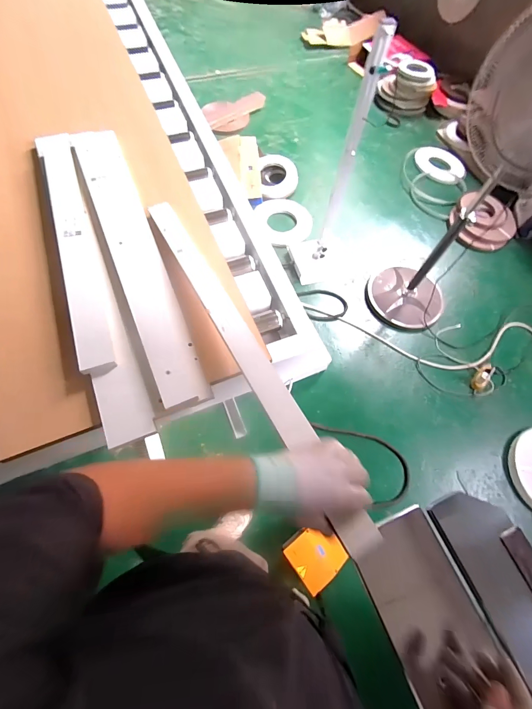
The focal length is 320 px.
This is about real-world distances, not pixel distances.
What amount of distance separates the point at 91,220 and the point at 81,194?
0.088 meters

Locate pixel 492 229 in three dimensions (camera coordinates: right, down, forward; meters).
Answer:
(1.463, -0.803, 2.086)

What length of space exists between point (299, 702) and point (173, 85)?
146.3 cm

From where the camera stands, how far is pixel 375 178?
233.1 cm

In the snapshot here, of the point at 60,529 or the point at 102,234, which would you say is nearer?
the point at 60,529

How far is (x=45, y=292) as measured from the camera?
0.675m

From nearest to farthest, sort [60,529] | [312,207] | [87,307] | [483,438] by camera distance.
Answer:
[60,529], [87,307], [483,438], [312,207]

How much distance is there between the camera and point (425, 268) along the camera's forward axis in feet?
5.436

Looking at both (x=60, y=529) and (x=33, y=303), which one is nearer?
(x=60, y=529)

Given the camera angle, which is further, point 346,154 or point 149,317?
point 346,154

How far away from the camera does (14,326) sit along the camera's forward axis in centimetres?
63.2

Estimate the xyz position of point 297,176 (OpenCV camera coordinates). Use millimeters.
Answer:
(211, -1184, 2151)

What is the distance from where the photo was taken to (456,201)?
2076 mm

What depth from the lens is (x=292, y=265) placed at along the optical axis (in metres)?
1.955

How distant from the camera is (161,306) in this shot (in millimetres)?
647

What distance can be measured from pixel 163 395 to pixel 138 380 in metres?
0.064

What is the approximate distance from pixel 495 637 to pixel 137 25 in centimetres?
200.2

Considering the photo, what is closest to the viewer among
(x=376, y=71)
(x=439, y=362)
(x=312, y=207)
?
(x=376, y=71)

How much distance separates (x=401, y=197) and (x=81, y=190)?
6.946 feet

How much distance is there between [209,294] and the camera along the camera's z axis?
61.5 centimetres

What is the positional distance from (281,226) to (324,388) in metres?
1.072

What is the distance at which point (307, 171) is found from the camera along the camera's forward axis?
88.22 inches

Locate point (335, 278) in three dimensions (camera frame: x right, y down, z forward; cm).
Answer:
(40.0, -43.8, 185.7)
